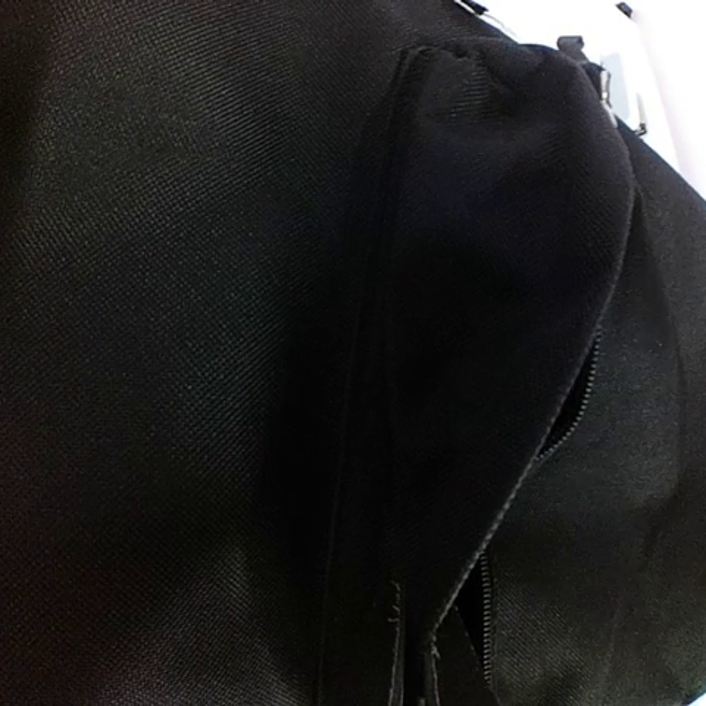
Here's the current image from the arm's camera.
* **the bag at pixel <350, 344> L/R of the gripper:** left
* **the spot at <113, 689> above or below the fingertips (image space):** below
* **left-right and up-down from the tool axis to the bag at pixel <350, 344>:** left by 0.017 meters; up by 0.034 meters
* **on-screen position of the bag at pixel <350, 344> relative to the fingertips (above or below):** above
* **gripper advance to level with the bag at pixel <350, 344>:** 0.049 meters
